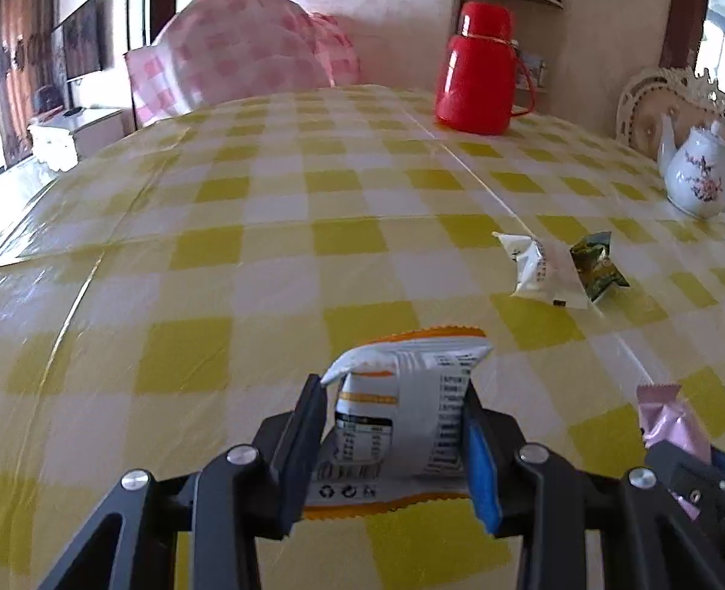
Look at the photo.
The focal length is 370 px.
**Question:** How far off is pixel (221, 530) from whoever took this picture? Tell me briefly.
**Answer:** Somewhere near 5.4 cm.

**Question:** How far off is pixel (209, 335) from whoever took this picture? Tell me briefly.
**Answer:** Somewhere near 21.4 cm.

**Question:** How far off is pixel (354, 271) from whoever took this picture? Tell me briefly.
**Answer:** Somewhere near 26.9 cm.

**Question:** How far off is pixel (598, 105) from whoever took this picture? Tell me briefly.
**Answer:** Somewhere near 108.7 cm.

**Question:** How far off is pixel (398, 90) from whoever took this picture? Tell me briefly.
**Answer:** Somewhere near 83.8 cm.

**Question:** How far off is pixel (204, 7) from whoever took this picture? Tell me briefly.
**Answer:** Somewhere near 83.1 cm.

